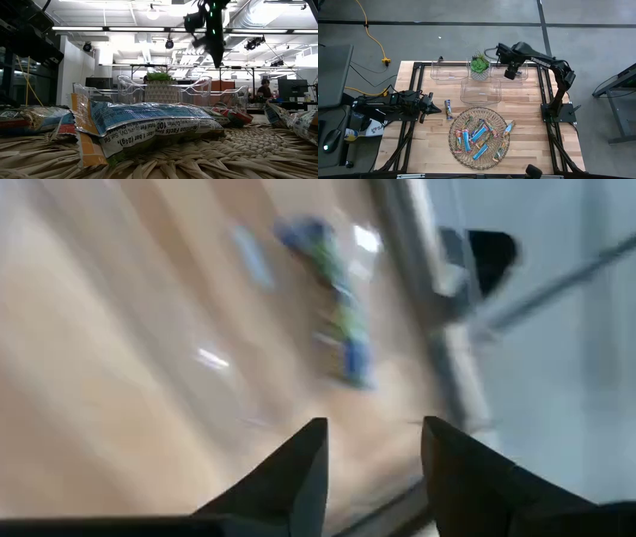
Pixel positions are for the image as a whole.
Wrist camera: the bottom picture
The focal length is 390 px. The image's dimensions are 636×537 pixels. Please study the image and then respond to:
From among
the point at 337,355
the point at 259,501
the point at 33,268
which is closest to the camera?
the point at 259,501

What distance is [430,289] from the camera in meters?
0.305

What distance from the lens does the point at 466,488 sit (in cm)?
7.2

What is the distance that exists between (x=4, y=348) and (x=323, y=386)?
0.697 ft

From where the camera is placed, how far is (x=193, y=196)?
258 millimetres

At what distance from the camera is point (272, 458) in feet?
0.252

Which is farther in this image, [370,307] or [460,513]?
[370,307]

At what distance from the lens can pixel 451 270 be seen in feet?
0.978

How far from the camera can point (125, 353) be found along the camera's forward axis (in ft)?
0.892

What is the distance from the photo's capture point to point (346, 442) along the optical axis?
1.099 ft

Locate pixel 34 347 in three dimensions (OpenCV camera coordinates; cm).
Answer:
(-18.0, -0.7, 25.4)

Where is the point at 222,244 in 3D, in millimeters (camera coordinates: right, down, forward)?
(-66, -78, 271)

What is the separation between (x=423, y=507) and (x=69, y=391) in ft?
1.051

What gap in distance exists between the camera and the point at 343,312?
0.961 feet

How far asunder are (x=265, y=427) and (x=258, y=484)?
24.9 cm

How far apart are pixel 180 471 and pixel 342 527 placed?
0.511 ft

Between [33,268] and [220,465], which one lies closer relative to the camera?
[33,268]
